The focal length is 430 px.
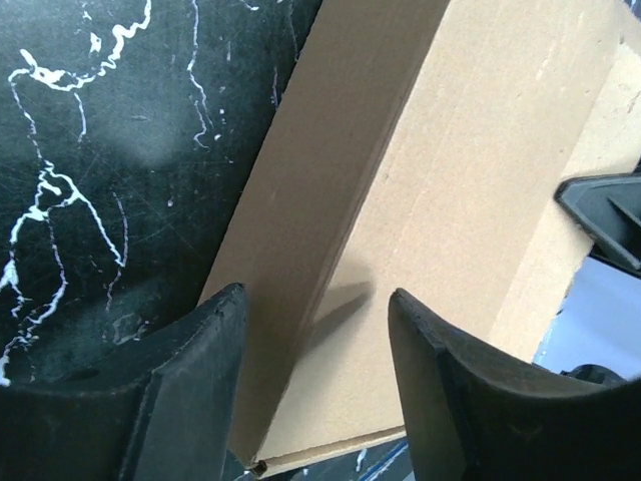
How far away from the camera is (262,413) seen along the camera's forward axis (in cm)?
14.3

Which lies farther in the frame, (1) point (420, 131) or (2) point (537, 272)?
(2) point (537, 272)

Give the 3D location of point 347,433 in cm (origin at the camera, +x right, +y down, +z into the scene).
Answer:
(1.1, 7.9, 17.7)

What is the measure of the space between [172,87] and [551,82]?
0.172 meters

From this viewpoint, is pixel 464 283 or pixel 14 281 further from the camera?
pixel 464 283

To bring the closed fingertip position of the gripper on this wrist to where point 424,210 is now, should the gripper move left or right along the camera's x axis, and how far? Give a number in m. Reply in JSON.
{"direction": "right", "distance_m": 0.041}

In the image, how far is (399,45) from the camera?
0.140m

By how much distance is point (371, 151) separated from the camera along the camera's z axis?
0.453 feet

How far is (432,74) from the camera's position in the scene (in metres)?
0.140

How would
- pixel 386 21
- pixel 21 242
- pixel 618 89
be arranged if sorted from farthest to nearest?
pixel 618 89, pixel 386 21, pixel 21 242

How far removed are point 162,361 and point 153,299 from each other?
8.5 cm

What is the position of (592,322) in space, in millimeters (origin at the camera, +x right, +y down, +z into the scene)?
(435, 131, 683)

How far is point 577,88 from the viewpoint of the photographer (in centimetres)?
22.5

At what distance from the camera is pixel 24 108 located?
11.5 cm

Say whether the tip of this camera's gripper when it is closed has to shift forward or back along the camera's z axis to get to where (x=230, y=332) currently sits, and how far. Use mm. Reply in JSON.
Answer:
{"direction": "back", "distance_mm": 22}

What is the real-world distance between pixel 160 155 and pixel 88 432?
0.111 meters

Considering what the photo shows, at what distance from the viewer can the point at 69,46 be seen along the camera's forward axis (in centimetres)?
11.7

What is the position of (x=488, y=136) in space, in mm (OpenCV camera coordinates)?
(70, -43, 180)

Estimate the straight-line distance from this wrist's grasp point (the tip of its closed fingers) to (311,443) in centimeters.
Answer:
6.0

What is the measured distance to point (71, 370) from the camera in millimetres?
148

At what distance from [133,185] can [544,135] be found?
194 millimetres

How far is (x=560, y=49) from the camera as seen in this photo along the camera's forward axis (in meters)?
0.199

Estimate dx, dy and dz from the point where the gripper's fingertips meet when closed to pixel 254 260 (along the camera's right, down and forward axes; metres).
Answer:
(-0.022, -0.012, 0.009)

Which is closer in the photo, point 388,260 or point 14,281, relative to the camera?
point 14,281

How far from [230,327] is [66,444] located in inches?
2.97

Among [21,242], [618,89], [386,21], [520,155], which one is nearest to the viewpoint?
[21,242]

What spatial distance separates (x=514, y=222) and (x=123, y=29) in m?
0.198
